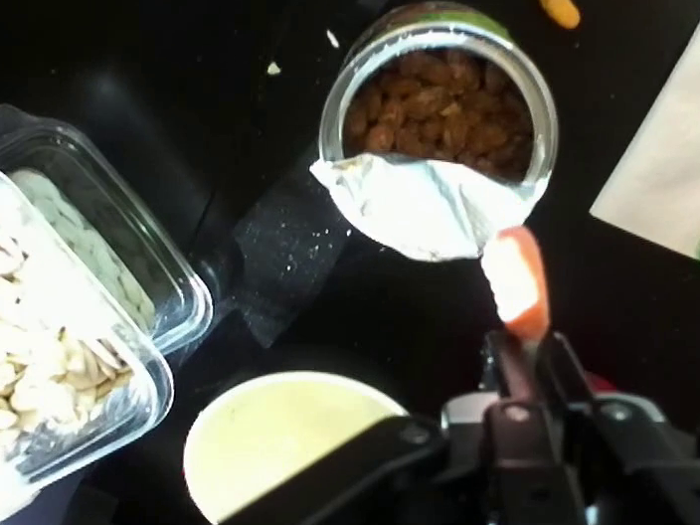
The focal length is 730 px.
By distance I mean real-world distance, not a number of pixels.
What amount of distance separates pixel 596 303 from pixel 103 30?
25.6 centimetres

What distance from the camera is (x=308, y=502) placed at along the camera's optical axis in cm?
10.2

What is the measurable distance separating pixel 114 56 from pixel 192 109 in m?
0.038

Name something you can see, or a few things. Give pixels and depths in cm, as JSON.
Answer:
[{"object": "orange gummy worm", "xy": [518, 283], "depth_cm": 16.5}]

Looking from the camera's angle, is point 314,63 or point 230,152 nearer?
point 314,63

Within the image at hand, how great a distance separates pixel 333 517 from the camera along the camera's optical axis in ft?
0.323

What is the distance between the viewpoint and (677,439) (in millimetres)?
118

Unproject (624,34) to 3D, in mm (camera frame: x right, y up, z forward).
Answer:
(114, 94, 300)

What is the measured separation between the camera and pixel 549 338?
0.528 ft

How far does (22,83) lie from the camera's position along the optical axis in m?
0.333

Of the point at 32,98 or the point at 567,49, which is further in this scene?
the point at 32,98

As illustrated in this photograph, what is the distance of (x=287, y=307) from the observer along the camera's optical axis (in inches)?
14.58

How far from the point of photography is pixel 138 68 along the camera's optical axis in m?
0.326

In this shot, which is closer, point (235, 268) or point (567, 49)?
point (567, 49)

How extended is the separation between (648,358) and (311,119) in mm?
208

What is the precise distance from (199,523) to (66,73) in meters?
0.264

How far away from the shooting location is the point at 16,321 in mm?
326

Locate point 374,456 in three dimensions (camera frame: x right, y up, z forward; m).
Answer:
(0.004, -0.030, 0.112)
